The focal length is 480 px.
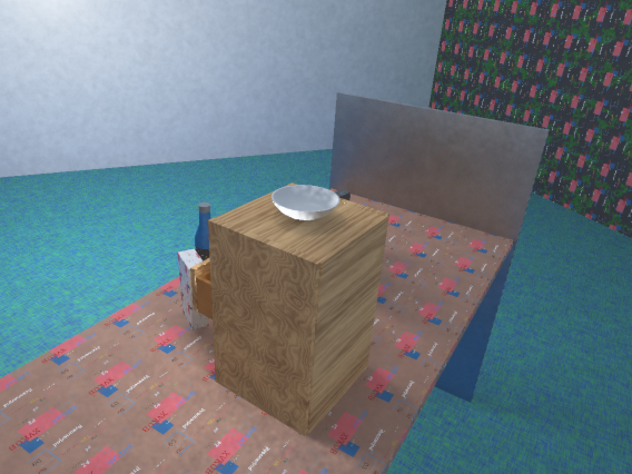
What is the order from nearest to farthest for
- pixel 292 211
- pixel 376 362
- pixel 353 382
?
pixel 292 211, pixel 353 382, pixel 376 362

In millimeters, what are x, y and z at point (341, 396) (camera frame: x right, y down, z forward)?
(52, 332, 1003)

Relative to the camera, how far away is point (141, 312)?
121.7 centimetres

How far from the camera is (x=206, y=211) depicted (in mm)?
1255

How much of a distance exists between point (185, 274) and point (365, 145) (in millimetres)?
1009

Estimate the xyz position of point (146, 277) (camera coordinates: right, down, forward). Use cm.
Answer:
(-97.1, 23.2, 276.4)

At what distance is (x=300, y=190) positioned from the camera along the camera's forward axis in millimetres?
937

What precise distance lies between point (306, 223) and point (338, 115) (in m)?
1.131

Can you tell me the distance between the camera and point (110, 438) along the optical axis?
0.882 m

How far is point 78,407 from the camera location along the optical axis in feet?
3.084

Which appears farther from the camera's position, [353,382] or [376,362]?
[376,362]

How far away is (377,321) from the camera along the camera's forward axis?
4.081ft

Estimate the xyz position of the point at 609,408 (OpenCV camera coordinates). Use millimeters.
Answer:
(1266, 742, 2083)

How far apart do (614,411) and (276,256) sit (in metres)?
2.000

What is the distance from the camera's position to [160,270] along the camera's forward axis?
2.836m

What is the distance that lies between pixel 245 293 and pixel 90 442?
1.280 ft

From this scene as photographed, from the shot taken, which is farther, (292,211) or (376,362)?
(376,362)

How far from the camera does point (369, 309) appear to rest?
987mm

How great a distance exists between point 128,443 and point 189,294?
0.347m

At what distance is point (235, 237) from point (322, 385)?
0.321 meters

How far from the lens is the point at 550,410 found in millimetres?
2057

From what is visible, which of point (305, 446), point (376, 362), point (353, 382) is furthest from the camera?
point (376, 362)
